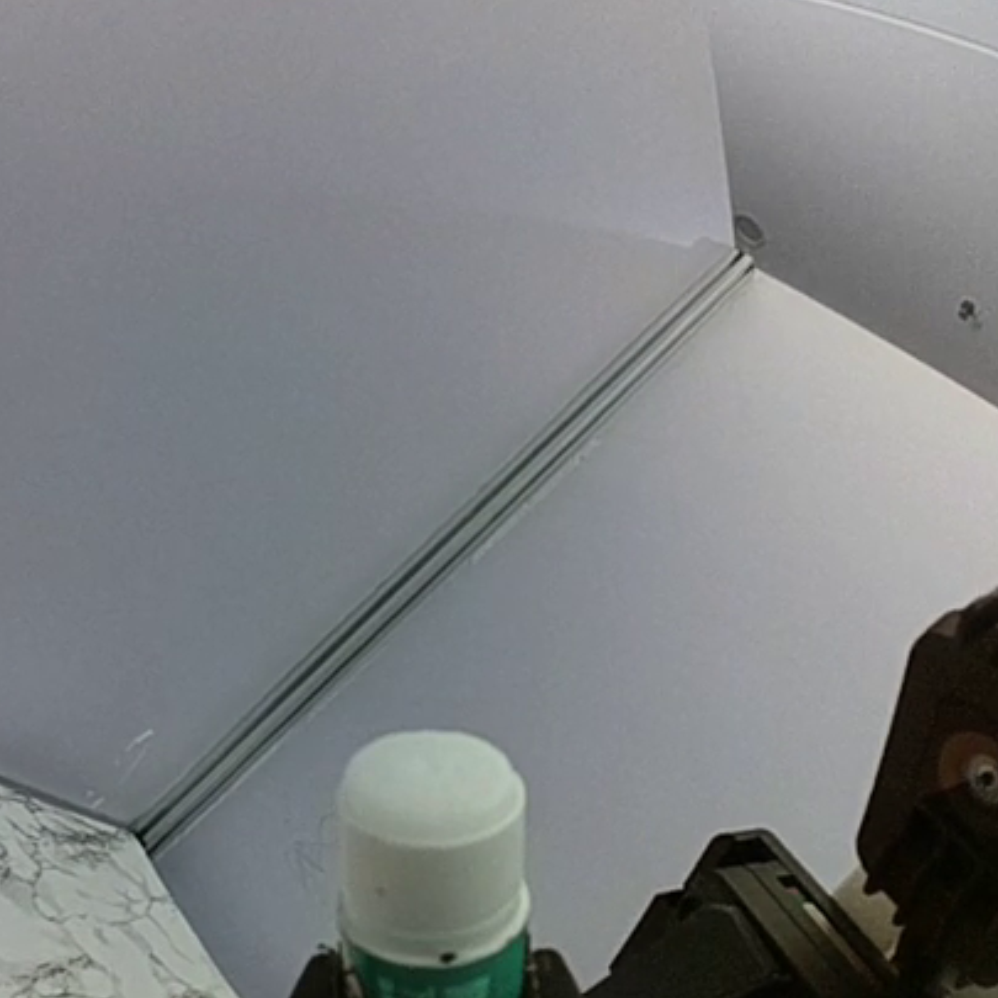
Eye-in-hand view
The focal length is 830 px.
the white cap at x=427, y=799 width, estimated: 1.6 centimeters
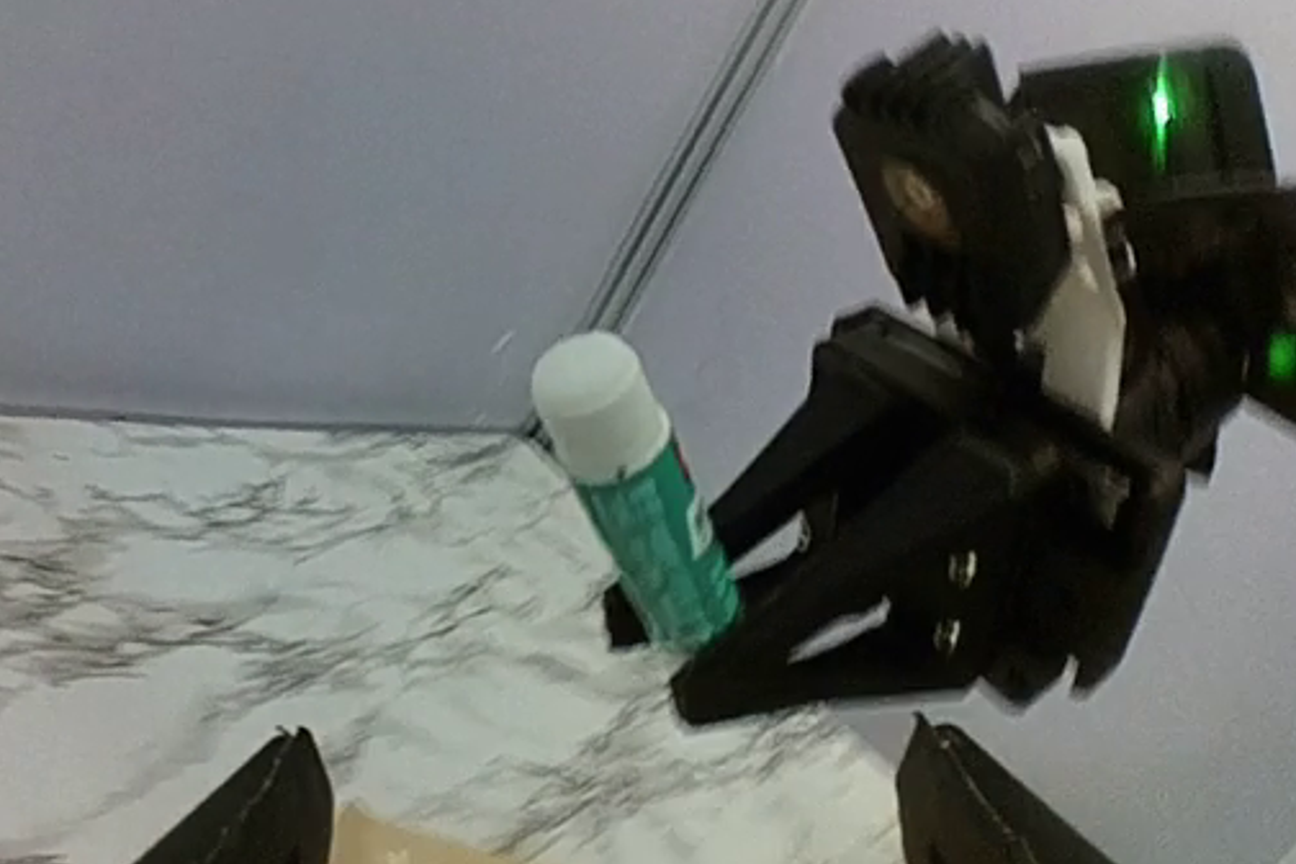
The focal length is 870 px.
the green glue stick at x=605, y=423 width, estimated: 1.8 centimeters
